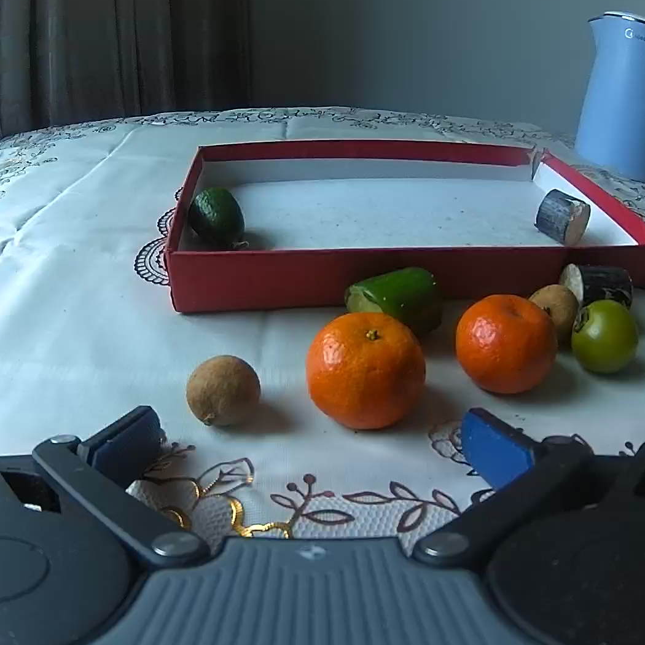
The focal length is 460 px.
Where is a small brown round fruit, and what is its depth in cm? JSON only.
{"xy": [223, 384], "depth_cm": 15.3}
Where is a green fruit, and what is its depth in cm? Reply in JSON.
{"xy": [605, 335], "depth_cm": 17.5}
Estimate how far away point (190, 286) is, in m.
0.21
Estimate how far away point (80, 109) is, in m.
0.74
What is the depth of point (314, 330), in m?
0.21
